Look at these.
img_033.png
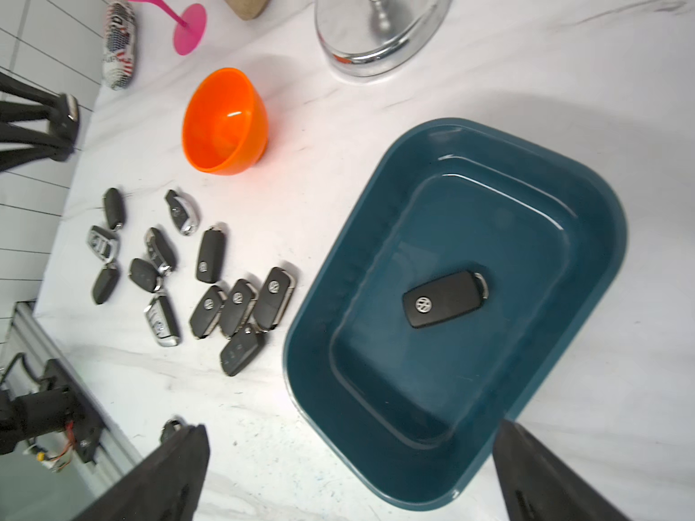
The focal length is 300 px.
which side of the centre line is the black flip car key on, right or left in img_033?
left

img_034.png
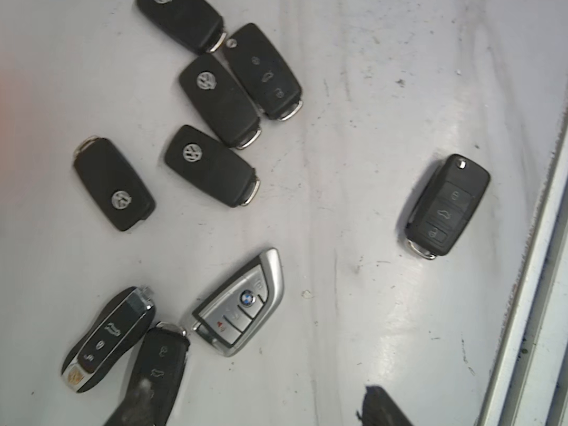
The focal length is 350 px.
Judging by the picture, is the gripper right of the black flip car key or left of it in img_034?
left

